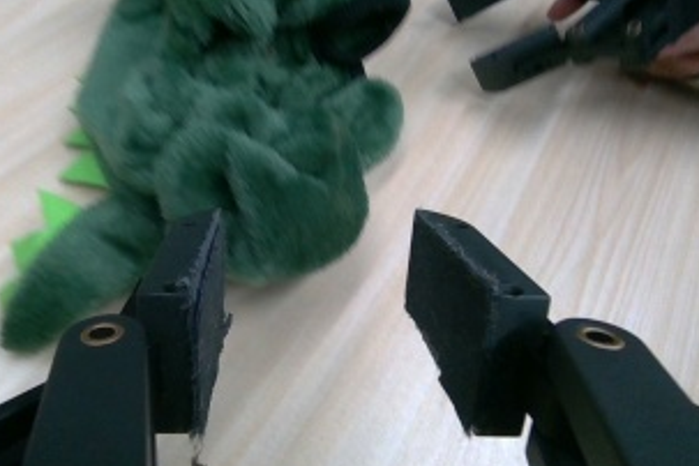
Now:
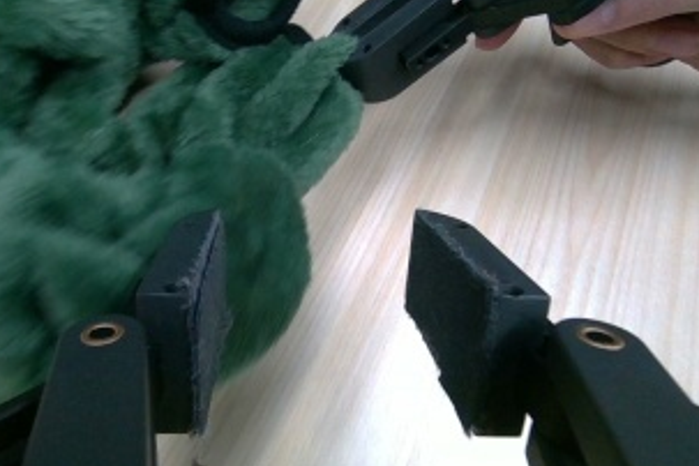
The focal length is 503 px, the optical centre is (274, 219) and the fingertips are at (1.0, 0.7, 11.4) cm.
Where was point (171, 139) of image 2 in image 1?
[280, 102]
